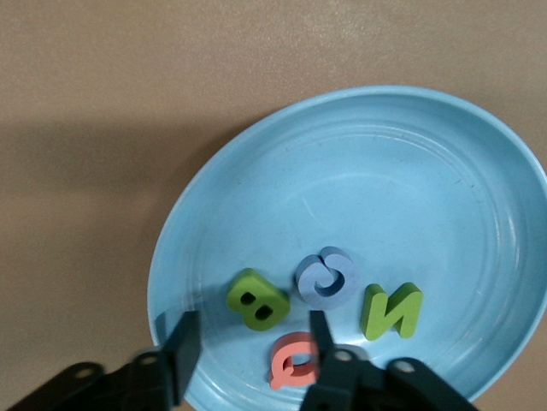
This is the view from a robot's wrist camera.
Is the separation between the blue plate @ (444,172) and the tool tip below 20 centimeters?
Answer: Yes
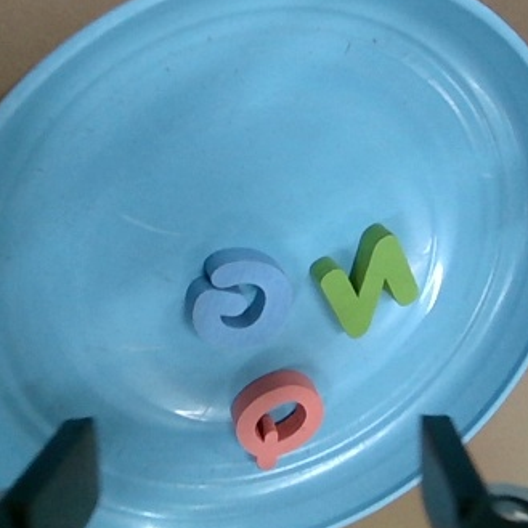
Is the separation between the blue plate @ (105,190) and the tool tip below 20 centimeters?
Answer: Yes
